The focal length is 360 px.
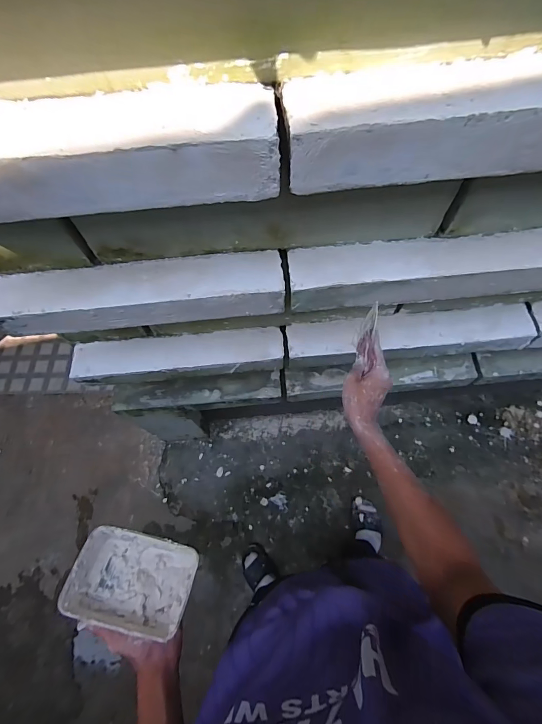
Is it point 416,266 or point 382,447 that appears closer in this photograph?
point 382,447

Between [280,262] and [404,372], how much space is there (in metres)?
0.671

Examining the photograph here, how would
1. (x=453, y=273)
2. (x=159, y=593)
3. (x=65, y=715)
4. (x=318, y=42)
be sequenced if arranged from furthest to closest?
(x=65, y=715)
(x=453, y=273)
(x=159, y=593)
(x=318, y=42)

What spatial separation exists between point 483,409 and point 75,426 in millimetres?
1850

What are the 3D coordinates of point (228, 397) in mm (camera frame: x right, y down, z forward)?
(-134, 113, 1130)

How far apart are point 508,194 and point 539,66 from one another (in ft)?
0.760

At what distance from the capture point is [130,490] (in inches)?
59.99

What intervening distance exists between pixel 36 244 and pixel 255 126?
0.440 m

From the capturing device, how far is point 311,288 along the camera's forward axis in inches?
24.42

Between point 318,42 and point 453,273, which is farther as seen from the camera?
point 453,273

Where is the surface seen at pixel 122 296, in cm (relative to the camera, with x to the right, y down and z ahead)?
(-26.0, -11.5, 62.3)

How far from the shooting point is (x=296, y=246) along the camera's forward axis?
63.8cm

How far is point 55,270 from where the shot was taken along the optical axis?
64.9 centimetres

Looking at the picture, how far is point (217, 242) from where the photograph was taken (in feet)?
2.015

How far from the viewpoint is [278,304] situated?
649 millimetres

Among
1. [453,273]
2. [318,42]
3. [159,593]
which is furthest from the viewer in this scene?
[453,273]

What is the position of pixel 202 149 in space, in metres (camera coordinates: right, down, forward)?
(-0.070, -0.216, 0.361)

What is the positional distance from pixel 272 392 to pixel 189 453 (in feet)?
2.006

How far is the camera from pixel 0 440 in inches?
62.14

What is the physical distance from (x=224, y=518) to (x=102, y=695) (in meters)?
0.683

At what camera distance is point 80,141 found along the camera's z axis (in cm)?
36.2

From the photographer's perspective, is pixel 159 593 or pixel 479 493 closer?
pixel 159 593

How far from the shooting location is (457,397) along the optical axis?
156.2cm
